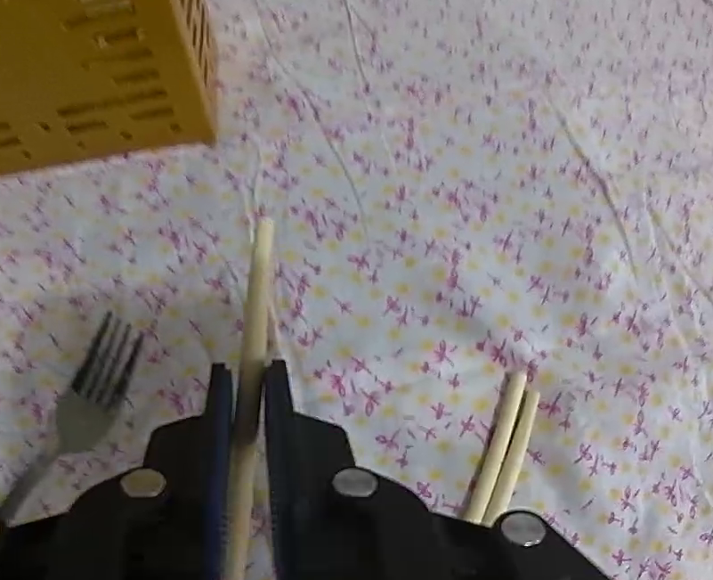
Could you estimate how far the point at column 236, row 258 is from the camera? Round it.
20 cm or so.
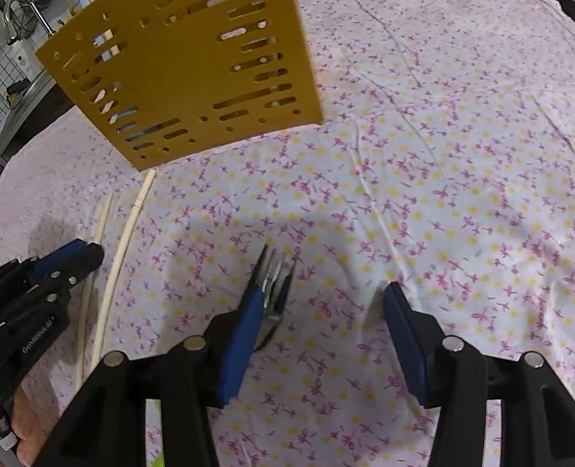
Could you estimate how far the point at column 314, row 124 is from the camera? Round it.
17 cm or so.
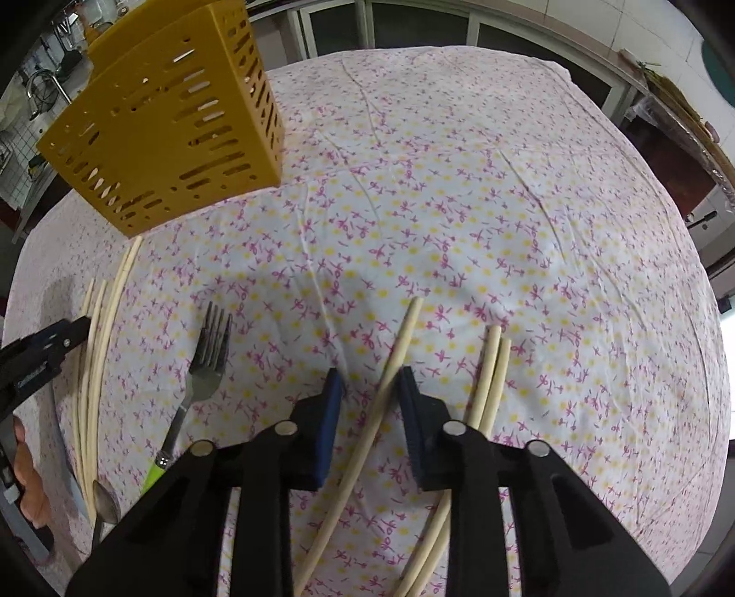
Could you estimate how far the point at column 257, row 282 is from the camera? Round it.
15 cm or so.
